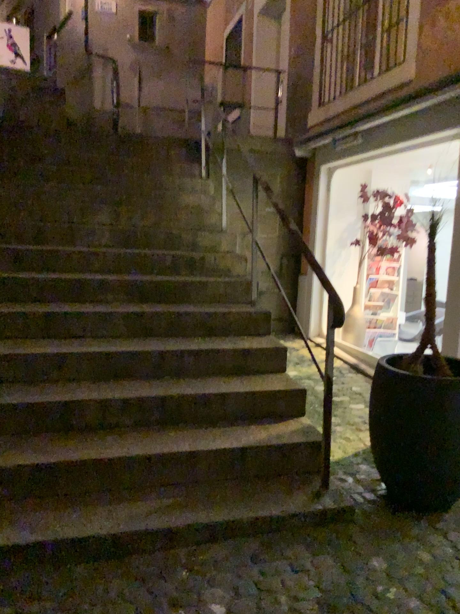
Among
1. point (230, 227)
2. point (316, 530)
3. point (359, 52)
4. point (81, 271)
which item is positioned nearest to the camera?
point (316, 530)

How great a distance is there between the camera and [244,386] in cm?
284

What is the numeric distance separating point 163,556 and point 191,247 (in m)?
2.38

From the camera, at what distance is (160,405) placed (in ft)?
8.68

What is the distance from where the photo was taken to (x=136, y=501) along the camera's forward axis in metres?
2.19

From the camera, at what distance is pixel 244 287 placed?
12.0 feet

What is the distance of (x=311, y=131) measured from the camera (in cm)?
488

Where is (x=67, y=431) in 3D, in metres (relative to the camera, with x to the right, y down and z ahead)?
(-0.78, 0.64, 2.46)

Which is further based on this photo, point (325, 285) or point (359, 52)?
point (359, 52)

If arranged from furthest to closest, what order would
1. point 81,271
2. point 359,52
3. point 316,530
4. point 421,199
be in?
1. point 359,52
2. point 81,271
3. point 421,199
4. point 316,530

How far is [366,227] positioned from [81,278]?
2.62 meters

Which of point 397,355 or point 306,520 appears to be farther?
point 397,355

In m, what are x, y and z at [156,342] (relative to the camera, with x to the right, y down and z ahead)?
(-0.44, 0.25, 3.03)

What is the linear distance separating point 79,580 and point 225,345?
5.05 feet

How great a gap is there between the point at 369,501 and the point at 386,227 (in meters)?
2.79

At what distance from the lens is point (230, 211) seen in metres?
4.37

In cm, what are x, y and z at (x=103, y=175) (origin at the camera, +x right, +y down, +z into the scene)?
(-117, -116, 472)

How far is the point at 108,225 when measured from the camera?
3939 millimetres

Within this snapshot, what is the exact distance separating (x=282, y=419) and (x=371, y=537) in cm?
74

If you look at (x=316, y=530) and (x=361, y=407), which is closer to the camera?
(x=316, y=530)

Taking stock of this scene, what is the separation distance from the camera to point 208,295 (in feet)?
11.6

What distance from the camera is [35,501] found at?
2133 mm

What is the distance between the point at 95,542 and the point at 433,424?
1513 mm
